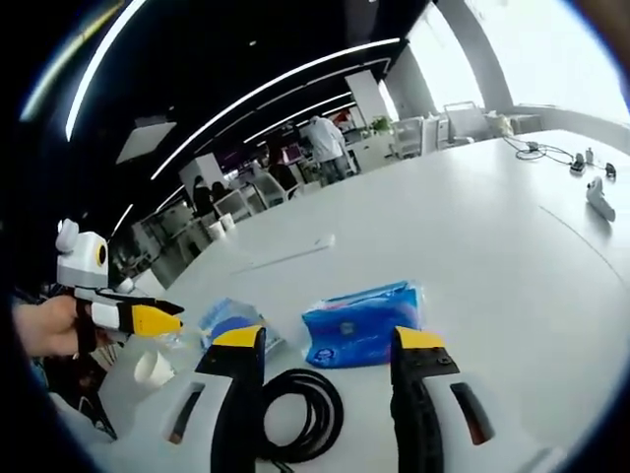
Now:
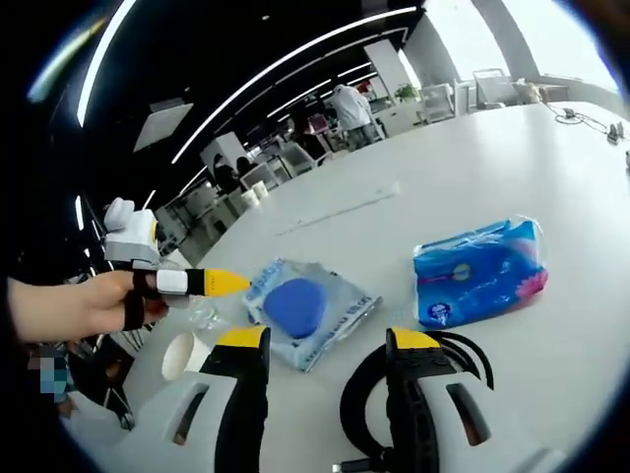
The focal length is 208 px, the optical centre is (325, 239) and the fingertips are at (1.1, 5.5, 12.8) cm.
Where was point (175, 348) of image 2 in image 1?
[142, 365]
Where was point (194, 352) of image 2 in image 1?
[156, 371]
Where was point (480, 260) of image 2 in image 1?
[364, 319]
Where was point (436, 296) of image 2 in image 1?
[325, 343]
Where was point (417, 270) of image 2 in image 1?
[307, 323]
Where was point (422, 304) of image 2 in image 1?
[313, 348]
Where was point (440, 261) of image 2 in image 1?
[324, 318]
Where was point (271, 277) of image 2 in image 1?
[219, 312]
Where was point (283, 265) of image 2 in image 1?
[229, 304]
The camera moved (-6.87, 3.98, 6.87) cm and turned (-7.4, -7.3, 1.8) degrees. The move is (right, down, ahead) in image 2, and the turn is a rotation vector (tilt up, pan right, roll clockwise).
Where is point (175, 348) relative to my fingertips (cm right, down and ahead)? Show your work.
Match in image 1: (142, 365)
Lens distortion: too large to triangulate
Estimated depth ≈ 17.3 cm
Right of the camera ≈ -17.8 cm
Down from the camera ≈ 12.9 cm
Offset = (right, down, depth) - fingertips = (-17.8, 12.9, 17.3) - (1.1, 5.5, 12.8) = (-18.9, 7.4, 4.5) cm
Between the fingers? no
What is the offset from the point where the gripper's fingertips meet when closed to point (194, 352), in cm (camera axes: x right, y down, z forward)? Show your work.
Match in image 1: (156, 371)
Lens distortion: too large to triangulate
Estimated depth ≈ 14.8 cm
Right of the camera ≈ -12.6 cm
Down from the camera ≈ 10.8 cm
Offset = (right, down, depth) - fingertips = (-12.6, 10.8, 14.8) - (1.1, 5.5, 12.8) = (-13.7, 5.3, 2.0) cm
Between the fingers? no
